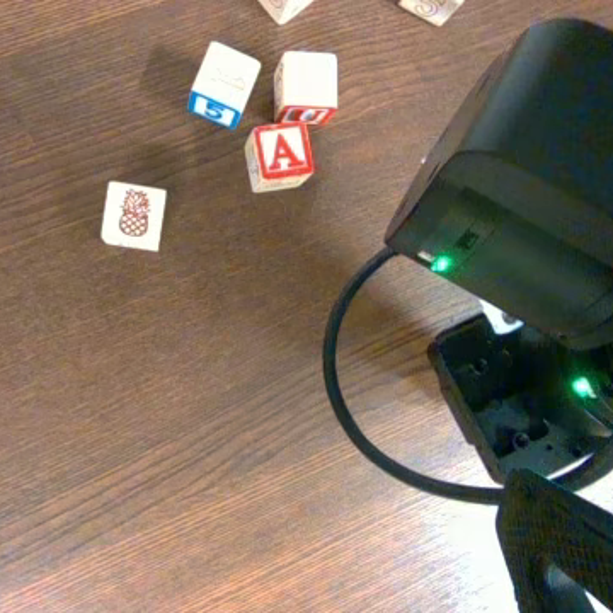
In this image, is the cube near x=223, y=84 narrower than 59 mm? (yes/no)
yes

Need to know how long the cube near x=223, y=84 is before moving on.
I'd say 40 mm.

In this picture, how far from the camera is the cube near x=223, y=84?
The cube near x=223, y=84 sits about 299 mm away.

